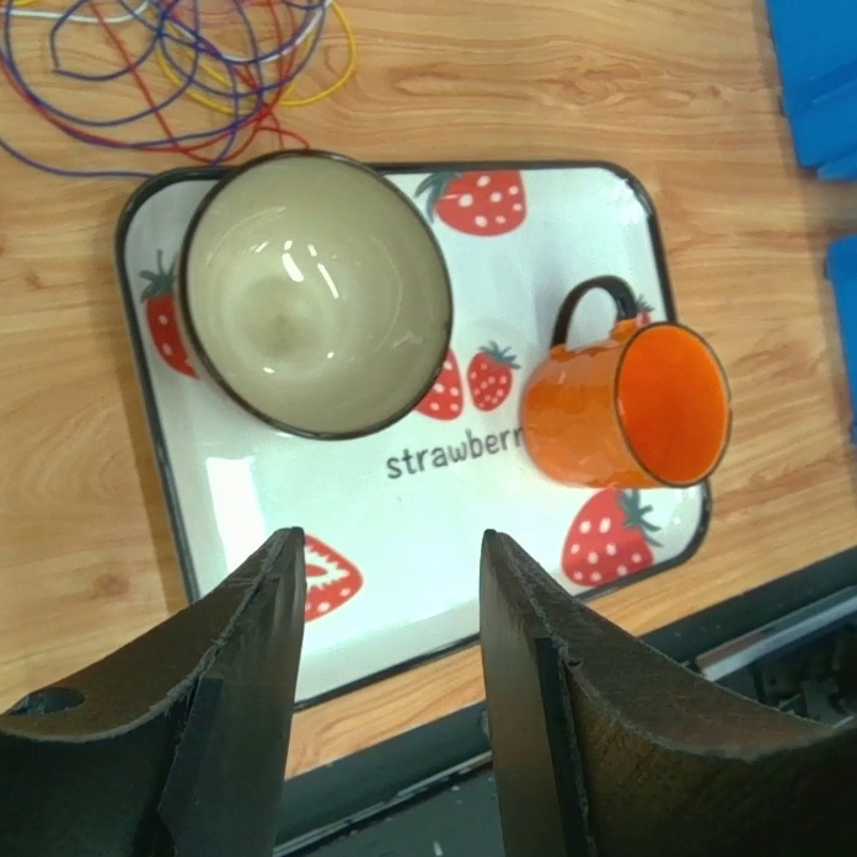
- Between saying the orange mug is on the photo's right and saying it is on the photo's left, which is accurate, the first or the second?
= the first
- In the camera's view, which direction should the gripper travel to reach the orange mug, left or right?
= right
